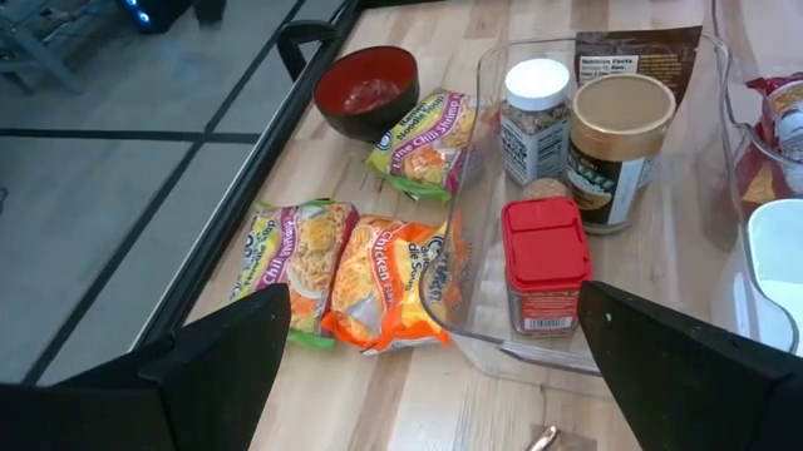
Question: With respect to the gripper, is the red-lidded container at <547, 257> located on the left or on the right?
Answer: Right

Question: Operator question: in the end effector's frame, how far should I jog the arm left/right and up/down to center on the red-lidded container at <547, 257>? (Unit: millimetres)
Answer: 74 mm to the right and 42 mm down

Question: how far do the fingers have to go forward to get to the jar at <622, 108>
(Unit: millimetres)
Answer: 172 mm

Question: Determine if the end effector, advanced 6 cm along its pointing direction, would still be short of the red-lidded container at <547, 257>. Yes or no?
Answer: Yes

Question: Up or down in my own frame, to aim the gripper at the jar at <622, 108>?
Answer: Up

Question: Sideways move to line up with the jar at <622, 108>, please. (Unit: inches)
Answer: 5.1 in to the right

